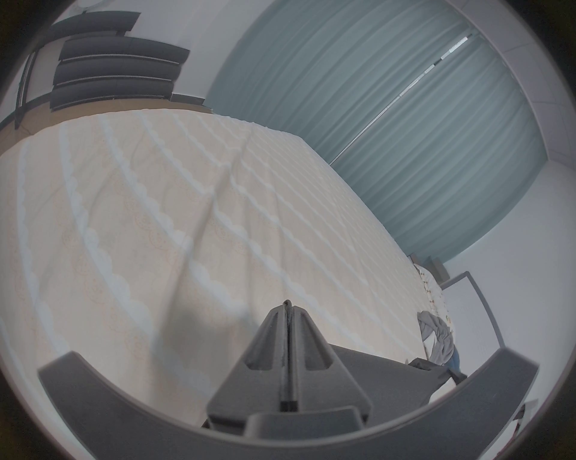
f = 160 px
What's the camera's distance to the spot at (342,279)?

294 millimetres

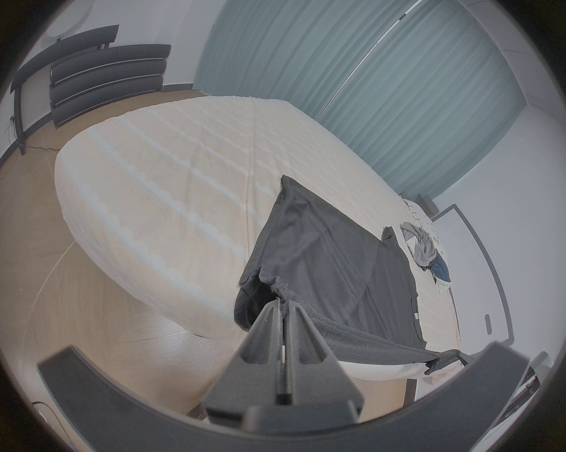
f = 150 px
What's the camera's distance to the spot at (157,219)?

168 millimetres

